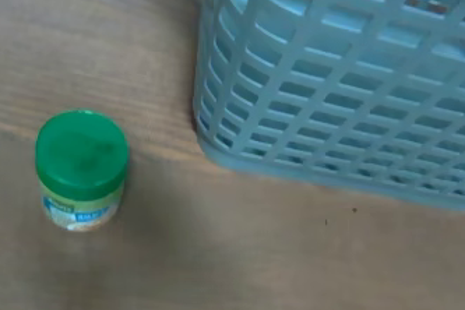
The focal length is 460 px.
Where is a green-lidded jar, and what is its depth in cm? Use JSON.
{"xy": [81, 141], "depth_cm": 32.6}
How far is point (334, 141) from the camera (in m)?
0.37
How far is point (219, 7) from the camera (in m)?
0.29
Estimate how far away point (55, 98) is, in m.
0.43
